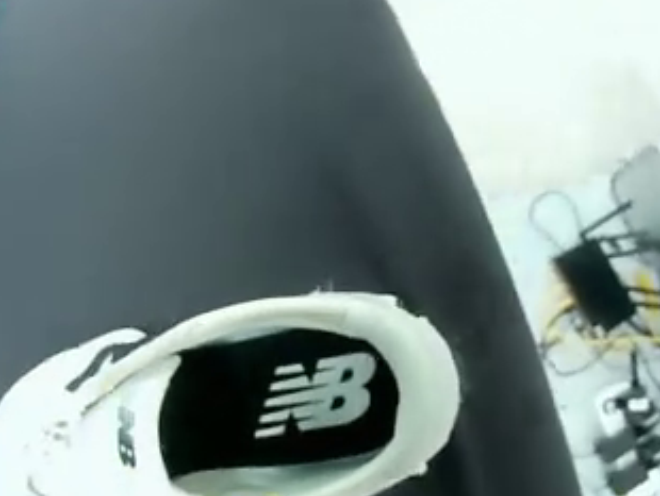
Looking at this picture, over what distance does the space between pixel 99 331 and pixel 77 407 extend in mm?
115

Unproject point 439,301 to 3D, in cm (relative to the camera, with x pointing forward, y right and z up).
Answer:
(23.4, 5.9, -2.8)

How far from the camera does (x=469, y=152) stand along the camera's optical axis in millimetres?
1033

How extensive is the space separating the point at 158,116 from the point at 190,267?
0.379 feet

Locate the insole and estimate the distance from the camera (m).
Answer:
[273, 401], 0.189 m

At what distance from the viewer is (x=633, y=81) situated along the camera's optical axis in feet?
3.695

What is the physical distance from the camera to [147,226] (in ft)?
0.875

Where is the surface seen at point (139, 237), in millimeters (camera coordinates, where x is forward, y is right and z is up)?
(265, -120, 11)

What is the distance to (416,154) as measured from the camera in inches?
10.28

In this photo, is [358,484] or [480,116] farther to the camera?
[480,116]

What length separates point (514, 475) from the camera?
0.203 metres

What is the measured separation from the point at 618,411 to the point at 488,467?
2.490 feet

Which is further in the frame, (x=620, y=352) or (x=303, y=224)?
(x=620, y=352)

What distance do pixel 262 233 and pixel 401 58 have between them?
146mm

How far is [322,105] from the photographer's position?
0.910ft

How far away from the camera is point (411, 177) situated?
0.257 metres

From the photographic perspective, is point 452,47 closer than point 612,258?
No

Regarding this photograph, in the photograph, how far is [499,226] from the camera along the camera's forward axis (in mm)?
920
